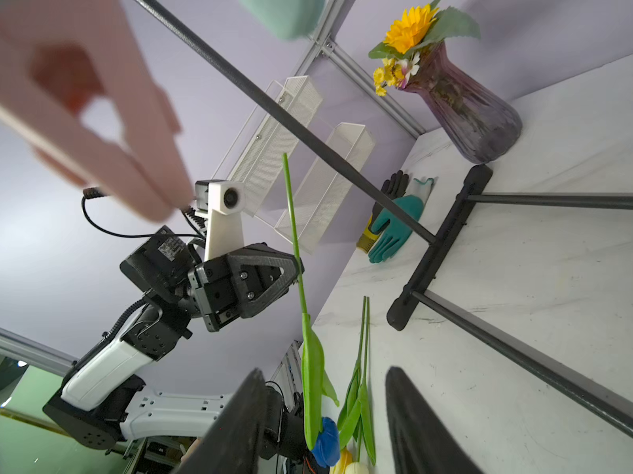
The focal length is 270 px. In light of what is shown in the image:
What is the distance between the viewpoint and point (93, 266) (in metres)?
0.667

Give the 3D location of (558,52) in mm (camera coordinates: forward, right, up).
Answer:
(425, 402, 286)

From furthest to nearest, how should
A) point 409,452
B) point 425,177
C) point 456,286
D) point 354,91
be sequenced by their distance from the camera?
point 354,91 > point 425,177 > point 456,286 > point 409,452

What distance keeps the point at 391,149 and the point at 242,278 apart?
0.701 metres

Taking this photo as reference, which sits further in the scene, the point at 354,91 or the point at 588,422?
the point at 354,91

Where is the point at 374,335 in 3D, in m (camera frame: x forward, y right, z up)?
(0.523, 0.115, -0.179)

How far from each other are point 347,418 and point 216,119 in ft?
2.260

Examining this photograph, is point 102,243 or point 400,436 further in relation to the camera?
point 102,243

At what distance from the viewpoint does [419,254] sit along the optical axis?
527mm

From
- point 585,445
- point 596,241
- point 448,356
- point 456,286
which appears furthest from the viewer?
point 456,286

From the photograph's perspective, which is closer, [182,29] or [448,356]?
[182,29]

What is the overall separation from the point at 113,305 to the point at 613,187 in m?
0.962

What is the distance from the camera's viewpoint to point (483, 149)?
18.35 inches

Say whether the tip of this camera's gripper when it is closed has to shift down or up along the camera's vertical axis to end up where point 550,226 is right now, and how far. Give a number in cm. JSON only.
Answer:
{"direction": "up", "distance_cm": 6.2}

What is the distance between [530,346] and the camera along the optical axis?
0.290 meters

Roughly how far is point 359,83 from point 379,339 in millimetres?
654

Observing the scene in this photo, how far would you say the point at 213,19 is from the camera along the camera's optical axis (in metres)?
0.662

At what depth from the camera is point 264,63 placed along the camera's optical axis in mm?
701

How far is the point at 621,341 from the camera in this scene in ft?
0.761

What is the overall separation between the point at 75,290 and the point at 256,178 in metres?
0.516

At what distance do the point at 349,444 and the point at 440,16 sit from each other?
608 mm

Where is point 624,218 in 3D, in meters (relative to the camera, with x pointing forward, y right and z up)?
(0.271, 0.325, 0.018)

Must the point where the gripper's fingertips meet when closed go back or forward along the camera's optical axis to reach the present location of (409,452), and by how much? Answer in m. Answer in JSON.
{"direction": "back", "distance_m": 0.023}

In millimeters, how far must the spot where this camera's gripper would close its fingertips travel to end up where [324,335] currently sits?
627

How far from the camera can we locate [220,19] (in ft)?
2.185

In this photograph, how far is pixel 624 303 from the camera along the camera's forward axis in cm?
24.1

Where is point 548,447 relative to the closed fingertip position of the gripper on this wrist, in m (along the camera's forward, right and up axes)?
(0.145, 0.209, -0.130)
